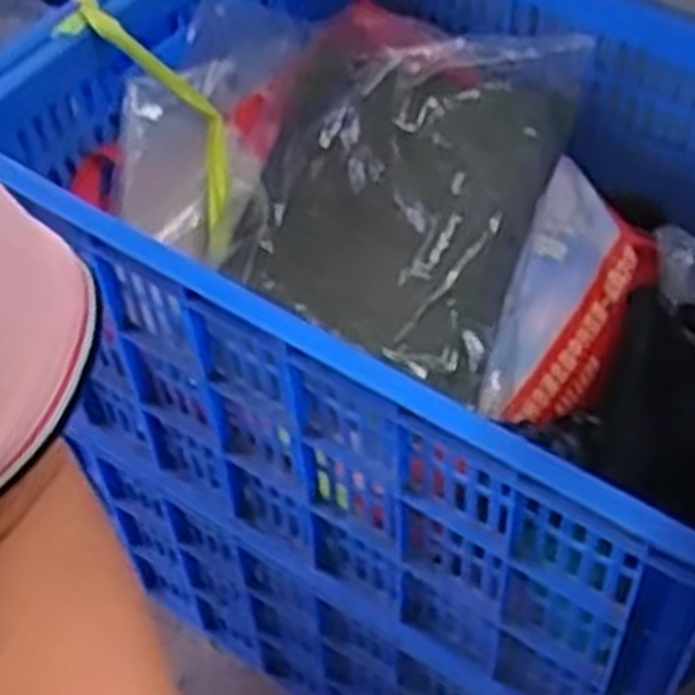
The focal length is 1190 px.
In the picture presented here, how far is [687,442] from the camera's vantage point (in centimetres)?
88.0

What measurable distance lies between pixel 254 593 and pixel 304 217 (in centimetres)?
35.6

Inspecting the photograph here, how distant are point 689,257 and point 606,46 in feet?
0.610

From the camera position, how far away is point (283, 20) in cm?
102.2

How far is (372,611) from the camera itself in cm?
90.4

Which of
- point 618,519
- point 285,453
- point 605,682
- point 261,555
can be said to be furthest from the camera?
point 261,555

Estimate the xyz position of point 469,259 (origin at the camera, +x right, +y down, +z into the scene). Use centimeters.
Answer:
(8.7, -6.3, 84.2)

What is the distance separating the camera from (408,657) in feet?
3.042

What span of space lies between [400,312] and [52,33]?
0.339 meters

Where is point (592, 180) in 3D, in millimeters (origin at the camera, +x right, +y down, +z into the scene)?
(209, -142, 998)

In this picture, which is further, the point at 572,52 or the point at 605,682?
the point at 572,52

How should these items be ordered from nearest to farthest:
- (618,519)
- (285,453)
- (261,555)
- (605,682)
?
1. (618,519)
2. (605,682)
3. (285,453)
4. (261,555)

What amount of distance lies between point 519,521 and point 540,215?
292 mm

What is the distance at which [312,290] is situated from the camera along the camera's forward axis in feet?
2.739

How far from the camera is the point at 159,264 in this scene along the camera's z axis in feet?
2.365

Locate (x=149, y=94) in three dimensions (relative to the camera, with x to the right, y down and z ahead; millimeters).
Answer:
(-151, -194, 917)

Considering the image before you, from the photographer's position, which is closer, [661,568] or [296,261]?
[661,568]

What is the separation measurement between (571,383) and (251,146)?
32.3cm

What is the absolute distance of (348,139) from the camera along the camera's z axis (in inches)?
35.32

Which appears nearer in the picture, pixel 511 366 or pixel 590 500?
pixel 590 500

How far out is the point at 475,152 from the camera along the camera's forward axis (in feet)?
2.900

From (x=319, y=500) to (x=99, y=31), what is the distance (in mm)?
373

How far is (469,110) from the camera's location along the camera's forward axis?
0.901m
